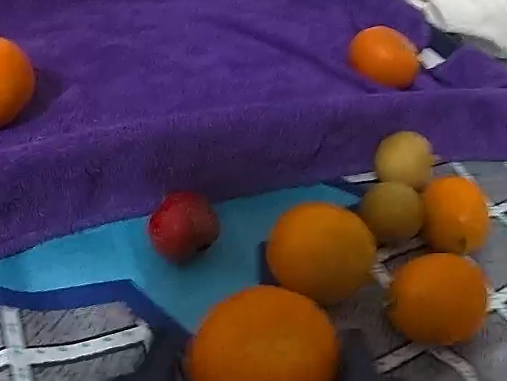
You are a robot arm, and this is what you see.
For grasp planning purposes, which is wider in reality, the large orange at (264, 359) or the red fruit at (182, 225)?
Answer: large orange
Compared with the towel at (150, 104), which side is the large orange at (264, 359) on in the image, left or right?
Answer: right
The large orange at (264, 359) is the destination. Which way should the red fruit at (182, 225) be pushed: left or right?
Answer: right
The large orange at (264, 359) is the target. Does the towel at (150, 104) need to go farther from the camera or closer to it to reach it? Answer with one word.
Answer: closer
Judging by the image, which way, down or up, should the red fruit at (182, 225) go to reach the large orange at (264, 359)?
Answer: down
